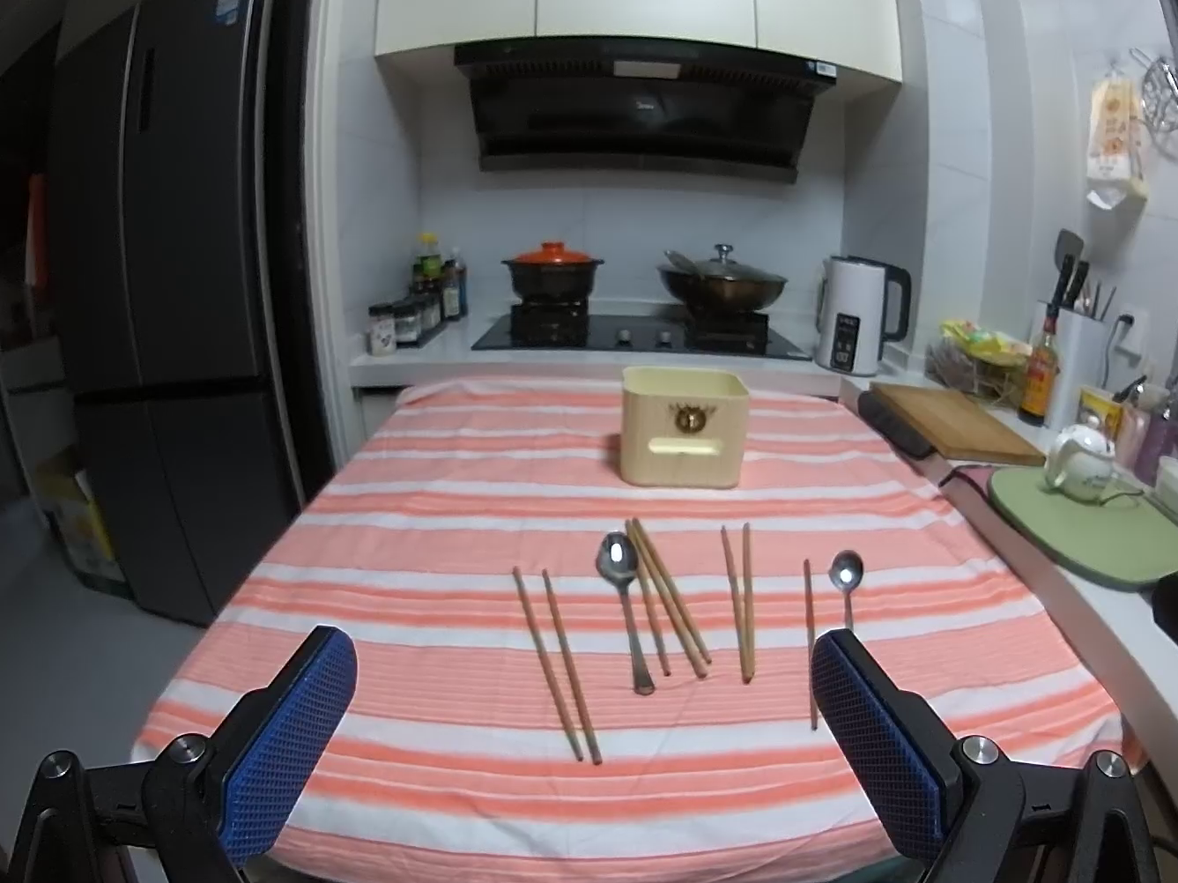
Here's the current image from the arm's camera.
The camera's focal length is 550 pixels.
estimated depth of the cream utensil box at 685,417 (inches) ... 26
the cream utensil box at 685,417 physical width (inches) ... 6
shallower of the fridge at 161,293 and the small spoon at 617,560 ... small spoon
